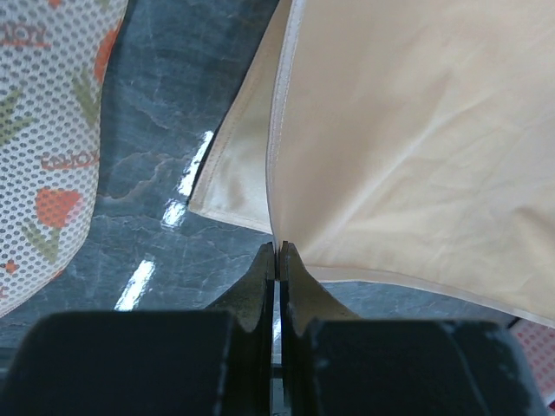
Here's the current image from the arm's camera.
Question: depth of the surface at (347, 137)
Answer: 8.5 in

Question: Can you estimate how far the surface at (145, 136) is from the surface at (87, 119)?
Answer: 1.8 in

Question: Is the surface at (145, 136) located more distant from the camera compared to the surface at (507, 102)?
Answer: Nope

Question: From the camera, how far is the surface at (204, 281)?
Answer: 10.1 in

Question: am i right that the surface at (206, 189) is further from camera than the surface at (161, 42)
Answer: Yep

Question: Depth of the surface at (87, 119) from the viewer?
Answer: 5.4 in

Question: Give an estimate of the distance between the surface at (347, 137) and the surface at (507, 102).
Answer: 5.3 in

